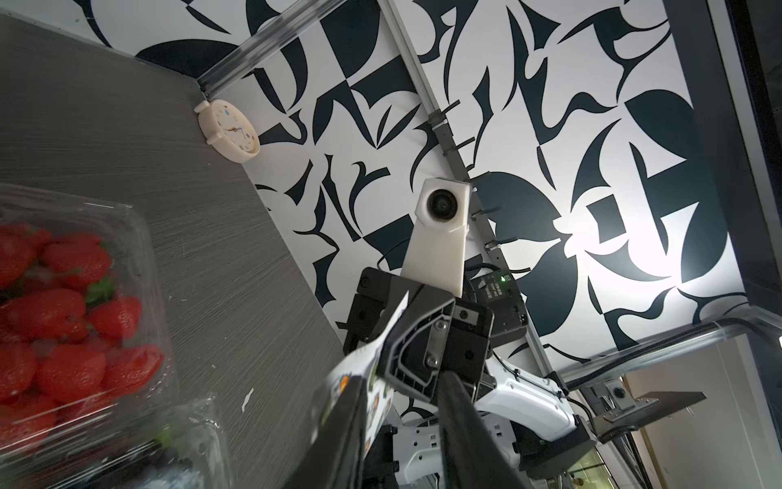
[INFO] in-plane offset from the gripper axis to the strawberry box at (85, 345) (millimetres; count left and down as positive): [+277, +102]
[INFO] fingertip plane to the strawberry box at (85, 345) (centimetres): 11.2
